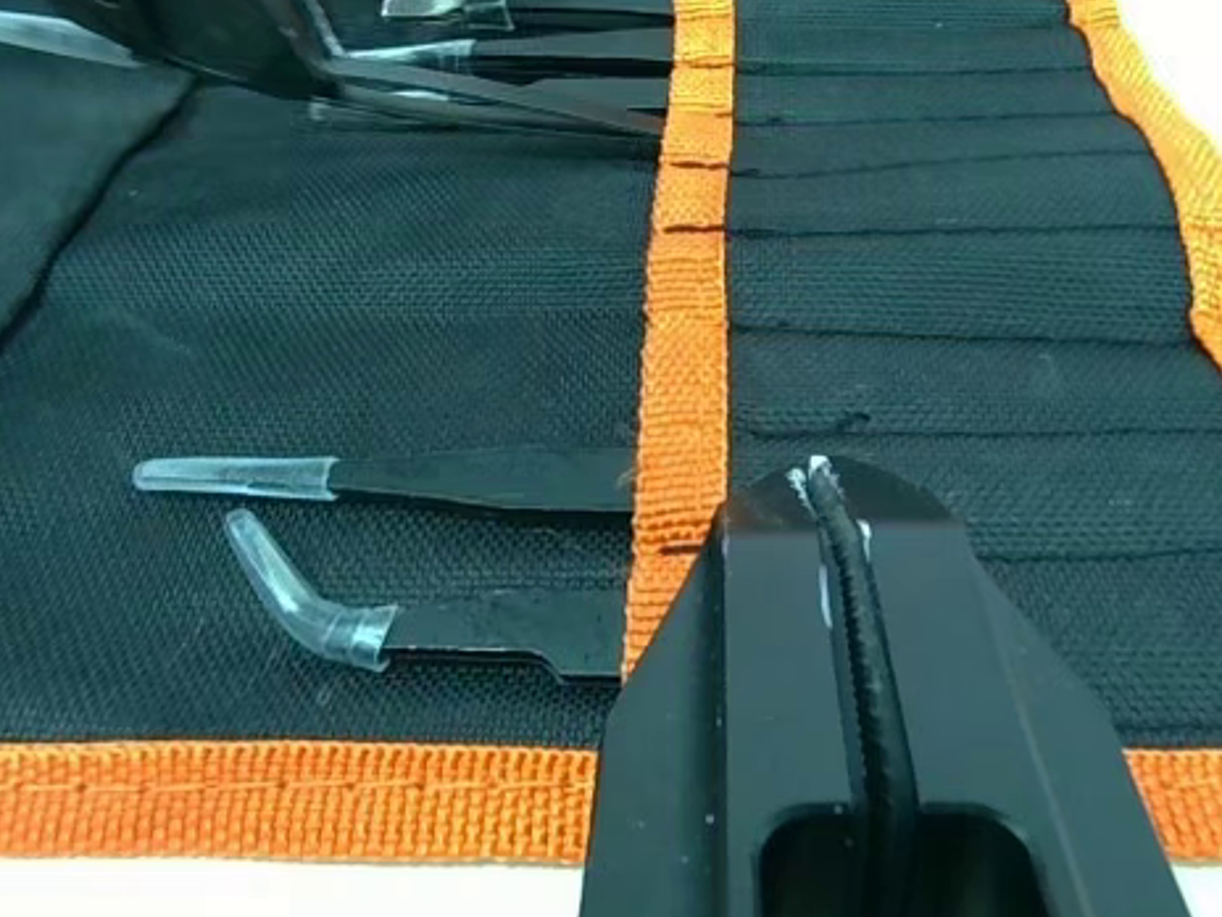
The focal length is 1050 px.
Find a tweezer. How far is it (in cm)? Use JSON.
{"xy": [533, 480], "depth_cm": 11.4}
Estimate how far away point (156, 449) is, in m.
0.12
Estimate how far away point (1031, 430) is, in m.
0.12
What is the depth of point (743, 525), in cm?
8.0
